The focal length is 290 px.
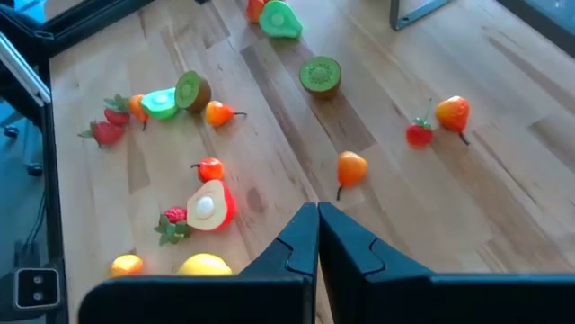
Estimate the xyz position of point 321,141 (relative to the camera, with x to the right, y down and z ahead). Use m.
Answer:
(0.032, -0.024, 0.343)

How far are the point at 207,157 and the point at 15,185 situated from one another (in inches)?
74.75

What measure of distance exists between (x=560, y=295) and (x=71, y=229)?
0.47 metres

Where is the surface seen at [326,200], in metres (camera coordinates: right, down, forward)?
(0.036, 0.041, 0.315)

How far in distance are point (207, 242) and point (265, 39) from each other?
0.966 feet

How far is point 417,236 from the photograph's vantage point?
0.28 meters

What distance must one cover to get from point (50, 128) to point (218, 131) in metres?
0.30

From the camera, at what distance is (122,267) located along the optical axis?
0.31m

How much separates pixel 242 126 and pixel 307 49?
5.54 inches

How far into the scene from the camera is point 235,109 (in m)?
0.39

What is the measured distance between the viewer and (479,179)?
28.8 cm

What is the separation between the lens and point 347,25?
0.40 metres

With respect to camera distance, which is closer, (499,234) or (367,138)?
(499,234)

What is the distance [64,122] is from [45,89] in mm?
89

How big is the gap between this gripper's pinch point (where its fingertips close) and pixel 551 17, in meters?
0.21

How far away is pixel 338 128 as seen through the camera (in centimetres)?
34.4

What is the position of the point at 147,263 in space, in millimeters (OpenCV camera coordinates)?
(-168, 116, 332)

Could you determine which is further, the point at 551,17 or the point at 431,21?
the point at 431,21

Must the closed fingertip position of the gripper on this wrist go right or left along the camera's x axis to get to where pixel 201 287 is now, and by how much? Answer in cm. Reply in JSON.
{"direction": "left", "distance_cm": 2.1}

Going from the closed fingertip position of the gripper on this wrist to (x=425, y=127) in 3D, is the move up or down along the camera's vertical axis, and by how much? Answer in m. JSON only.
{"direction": "up", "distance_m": 0.055}

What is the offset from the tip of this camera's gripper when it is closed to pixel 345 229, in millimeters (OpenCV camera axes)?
(4, 0, -30)

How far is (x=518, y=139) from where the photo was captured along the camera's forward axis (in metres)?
0.29

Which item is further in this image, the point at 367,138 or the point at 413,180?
the point at 367,138

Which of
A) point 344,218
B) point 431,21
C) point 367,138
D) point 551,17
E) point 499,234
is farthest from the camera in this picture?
point 431,21

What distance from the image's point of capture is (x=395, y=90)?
0.35 metres

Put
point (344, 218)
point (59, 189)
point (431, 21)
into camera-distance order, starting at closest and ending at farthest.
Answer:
point (344, 218) < point (431, 21) < point (59, 189)

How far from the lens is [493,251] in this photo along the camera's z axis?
26.2 cm
